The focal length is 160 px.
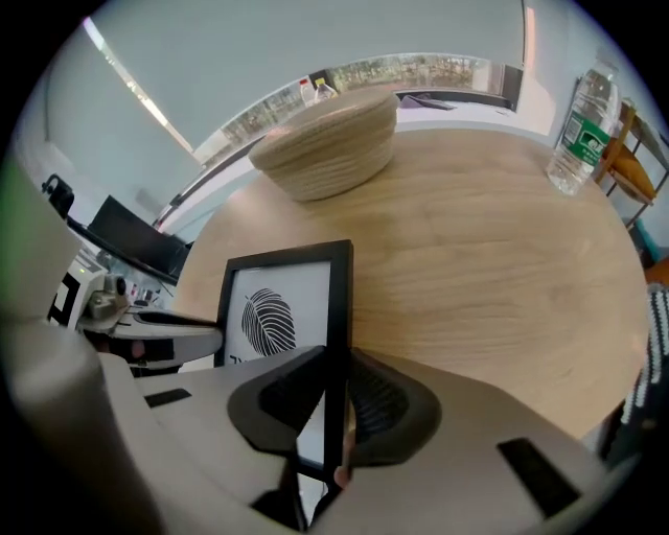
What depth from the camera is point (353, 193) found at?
20.2cm

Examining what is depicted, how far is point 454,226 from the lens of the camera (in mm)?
132

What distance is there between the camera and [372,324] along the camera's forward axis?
121mm

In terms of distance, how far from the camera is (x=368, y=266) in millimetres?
145

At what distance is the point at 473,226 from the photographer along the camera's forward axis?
12.5cm

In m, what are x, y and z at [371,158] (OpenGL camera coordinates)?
(0.048, 0.145, -0.185)

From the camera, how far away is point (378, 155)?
0.19 metres

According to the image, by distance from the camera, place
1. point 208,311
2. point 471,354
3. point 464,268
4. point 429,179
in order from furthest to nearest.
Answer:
point 208,311, point 429,179, point 464,268, point 471,354

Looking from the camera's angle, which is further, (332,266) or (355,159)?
(355,159)

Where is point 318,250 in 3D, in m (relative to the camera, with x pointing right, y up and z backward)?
(-0.015, 0.014, -0.132)

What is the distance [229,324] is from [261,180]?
35.8 centimetres

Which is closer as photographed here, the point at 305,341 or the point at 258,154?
the point at 305,341

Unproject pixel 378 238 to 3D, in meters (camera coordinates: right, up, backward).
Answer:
(0.044, 0.028, -0.156)

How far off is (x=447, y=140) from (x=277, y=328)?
0.38 m

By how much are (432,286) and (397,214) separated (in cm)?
8.7

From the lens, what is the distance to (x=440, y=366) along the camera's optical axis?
89 millimetres

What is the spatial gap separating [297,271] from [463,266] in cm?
14.3

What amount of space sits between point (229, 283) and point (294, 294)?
8.1 cm

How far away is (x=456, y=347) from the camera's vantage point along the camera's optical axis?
9.1 cm

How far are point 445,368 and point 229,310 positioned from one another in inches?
7.81

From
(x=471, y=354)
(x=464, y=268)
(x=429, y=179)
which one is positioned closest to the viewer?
(x=471, y=354)

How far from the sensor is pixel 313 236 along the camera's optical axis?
189 millimetres

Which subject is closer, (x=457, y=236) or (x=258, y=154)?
(x=457, y=236)
